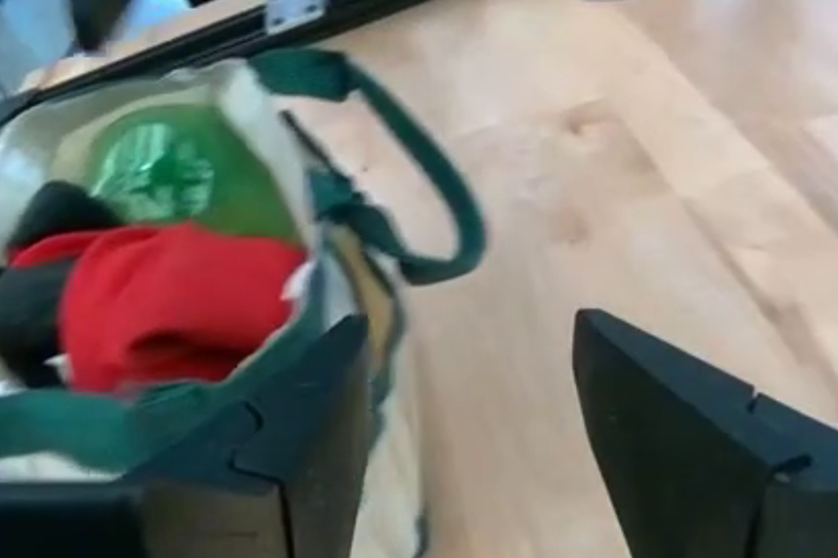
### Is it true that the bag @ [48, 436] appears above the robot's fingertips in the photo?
no

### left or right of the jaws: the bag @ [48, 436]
left

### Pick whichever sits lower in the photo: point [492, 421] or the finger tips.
point [492, 421]

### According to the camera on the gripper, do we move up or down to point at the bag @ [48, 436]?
down

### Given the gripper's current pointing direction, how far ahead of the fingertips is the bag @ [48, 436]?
approximately 1.1 inches

